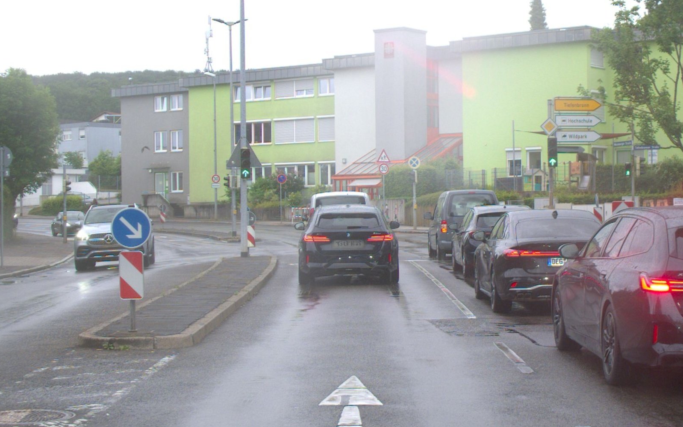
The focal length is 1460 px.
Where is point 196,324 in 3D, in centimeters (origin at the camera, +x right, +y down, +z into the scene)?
(-154, 118, 1558)

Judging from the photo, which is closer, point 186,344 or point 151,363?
point 151,363

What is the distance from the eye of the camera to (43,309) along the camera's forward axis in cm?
1534

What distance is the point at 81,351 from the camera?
50.0 ft

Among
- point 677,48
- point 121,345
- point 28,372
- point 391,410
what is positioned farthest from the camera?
point 677,48

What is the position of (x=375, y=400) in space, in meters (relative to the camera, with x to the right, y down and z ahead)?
(0.27, 1.43, 11.25)

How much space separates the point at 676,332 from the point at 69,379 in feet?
16.8

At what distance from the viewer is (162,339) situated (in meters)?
15.2

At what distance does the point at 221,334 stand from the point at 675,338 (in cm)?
688

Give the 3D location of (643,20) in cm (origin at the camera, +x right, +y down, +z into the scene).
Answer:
(1440, -915, 6980)

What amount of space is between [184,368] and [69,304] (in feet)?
8.21

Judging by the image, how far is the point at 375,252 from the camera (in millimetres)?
26835

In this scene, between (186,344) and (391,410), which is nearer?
(391,410)

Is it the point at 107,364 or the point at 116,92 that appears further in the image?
the point at 116,92

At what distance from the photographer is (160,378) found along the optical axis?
488 inches

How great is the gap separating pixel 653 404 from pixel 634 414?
0.17 meters

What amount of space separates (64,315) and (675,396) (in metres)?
6.90

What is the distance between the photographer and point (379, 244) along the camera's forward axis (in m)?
26.8

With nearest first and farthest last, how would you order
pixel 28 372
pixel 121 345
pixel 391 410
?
pixel 391 410 → pixel 28 372 → pixel 121 345

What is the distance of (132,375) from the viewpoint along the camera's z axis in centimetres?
1262

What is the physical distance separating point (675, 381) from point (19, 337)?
719 centimetres

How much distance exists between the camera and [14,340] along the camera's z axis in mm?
15305

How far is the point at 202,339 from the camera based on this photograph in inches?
607
